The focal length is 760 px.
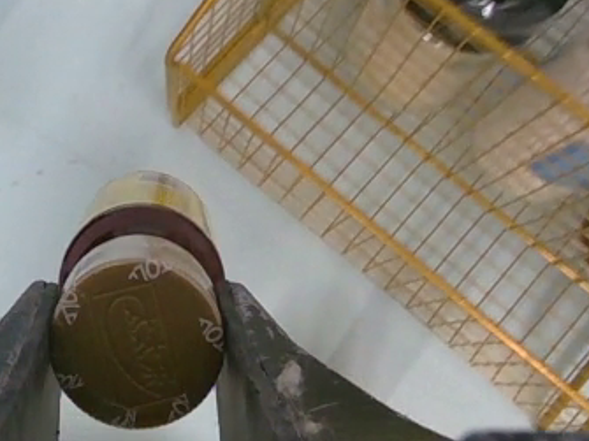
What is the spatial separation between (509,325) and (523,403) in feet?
0.133

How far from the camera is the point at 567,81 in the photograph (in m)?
0.306

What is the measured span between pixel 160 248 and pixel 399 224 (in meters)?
0.313

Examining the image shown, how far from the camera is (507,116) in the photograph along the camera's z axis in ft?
1.154

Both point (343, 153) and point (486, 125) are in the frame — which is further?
point (343, 153)

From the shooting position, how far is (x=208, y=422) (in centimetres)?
40.2

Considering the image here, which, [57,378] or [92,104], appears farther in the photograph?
[92,104]

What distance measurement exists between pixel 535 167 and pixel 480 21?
8.6 cm

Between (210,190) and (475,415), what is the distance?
7.21 inches

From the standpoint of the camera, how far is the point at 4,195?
1.321ft

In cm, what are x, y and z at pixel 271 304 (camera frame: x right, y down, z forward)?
(-1.4, 4.6, 41.6)

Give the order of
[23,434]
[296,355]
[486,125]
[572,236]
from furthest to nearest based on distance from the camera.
1. [572,236]
2. [486,125]
3. [296,355]
4. [23,434]

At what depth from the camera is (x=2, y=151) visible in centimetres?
40.6

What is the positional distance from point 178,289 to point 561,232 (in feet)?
1.176

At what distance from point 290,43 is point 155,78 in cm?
7.8

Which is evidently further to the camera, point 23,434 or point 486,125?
point 486,125

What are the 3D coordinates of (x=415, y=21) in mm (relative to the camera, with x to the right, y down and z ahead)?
(47, -80, 318)

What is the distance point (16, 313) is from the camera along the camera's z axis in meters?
0.115

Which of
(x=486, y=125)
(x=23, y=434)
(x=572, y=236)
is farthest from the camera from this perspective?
(x=572, y=236)

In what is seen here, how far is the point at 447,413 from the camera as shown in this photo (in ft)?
1.380

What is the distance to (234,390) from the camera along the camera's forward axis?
10.9 cm

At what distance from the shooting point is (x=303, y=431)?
7.8 cm

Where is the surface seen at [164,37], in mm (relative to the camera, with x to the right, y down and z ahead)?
(-76, -106, 430)
